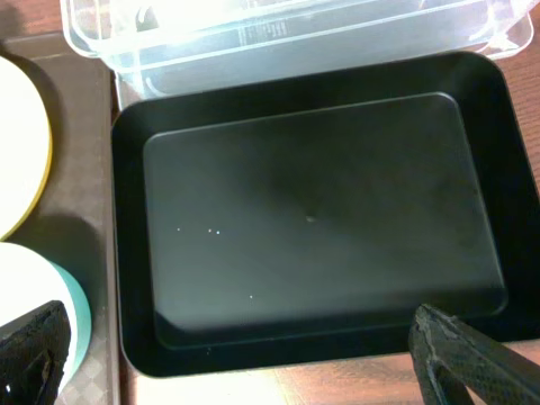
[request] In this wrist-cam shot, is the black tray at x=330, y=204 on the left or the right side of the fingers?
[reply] Right
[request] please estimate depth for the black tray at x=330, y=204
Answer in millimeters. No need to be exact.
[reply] 273 mm
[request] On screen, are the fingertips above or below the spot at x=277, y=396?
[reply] Above
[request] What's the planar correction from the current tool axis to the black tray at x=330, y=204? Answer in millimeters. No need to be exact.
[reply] Right 70 mm, down 45 mm
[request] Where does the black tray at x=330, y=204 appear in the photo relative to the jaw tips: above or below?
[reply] Above
